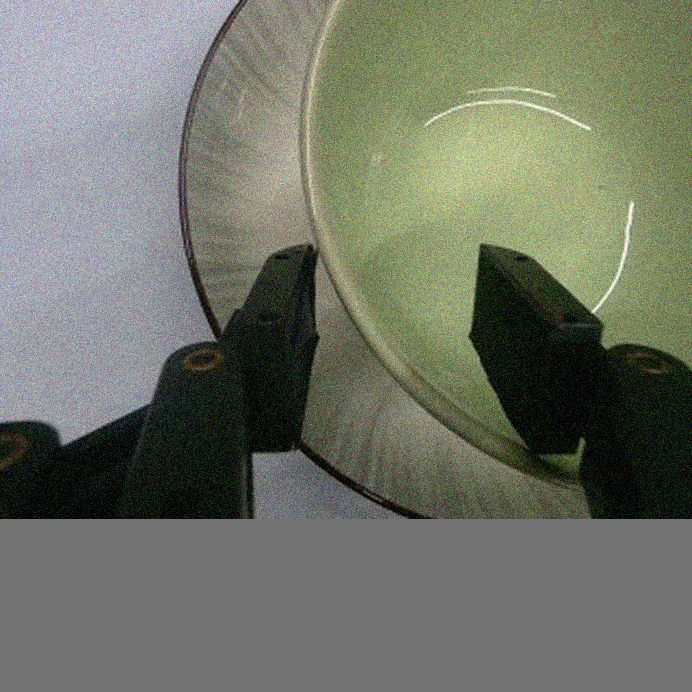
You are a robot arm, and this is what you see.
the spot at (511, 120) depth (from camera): 14 cm
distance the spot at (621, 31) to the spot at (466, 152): 5 cm
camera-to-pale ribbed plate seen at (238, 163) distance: 13 cm
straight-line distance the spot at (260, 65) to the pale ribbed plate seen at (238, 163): 3 cm
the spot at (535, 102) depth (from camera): 15 cm
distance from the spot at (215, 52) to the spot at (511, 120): 9 cm
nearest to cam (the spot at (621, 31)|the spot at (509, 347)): The spot at (509, 347)
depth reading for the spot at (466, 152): 14 cm
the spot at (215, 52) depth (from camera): 12 cm
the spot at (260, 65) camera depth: 13 cm
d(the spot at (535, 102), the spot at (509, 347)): 10 cm
